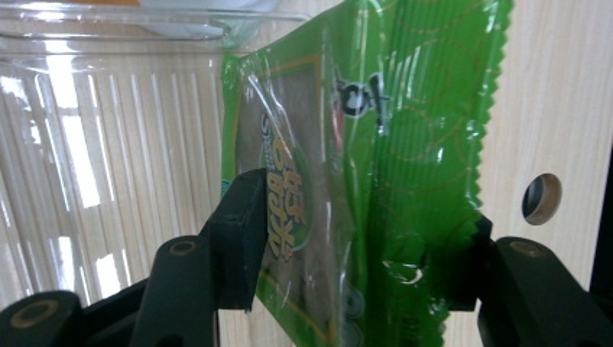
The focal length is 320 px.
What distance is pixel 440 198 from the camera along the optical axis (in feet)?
0.204

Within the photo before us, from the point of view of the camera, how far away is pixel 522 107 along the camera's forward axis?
0.845ft

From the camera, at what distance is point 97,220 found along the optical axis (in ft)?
0.589

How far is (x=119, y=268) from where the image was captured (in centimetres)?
18.8

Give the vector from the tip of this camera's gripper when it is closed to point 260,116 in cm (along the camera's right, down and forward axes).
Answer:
(-2.5, -2.7, 0.1)

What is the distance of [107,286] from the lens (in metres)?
0.188

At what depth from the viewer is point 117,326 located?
0.062 metres

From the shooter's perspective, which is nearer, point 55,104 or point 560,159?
point 55,104

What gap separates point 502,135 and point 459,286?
23.3 centimetres

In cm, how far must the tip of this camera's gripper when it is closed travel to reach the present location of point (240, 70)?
6.8

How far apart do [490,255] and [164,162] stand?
0.171 meters

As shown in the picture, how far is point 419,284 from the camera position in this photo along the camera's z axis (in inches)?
2.57

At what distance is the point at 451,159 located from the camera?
0.061m

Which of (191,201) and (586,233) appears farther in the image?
(586,233)

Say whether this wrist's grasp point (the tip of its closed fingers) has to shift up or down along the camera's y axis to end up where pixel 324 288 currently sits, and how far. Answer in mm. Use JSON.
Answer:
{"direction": "down", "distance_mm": 22}

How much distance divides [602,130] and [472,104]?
340 millimetres

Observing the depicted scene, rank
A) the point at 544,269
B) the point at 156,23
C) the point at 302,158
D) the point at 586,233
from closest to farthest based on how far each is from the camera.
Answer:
the point at 544,269
the point at 302,158
the point at 156,23
the point at 586,233

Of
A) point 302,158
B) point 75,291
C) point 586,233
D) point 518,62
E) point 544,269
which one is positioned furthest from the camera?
point 586,233

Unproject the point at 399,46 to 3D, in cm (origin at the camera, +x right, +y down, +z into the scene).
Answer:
(1.7, -2.3, 5.7)

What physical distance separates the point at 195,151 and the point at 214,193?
0.028 m

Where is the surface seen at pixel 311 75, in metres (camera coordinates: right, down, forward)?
(0.001, -0.022, 0.072)

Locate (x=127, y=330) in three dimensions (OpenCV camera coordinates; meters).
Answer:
(-0.035, 0.031, 0.061)

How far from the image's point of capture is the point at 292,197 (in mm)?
90

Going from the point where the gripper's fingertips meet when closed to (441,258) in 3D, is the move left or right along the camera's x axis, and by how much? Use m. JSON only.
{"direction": "right", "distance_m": 0.020}

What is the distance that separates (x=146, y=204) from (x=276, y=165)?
4.82 inches

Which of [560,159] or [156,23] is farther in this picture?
[560,159]
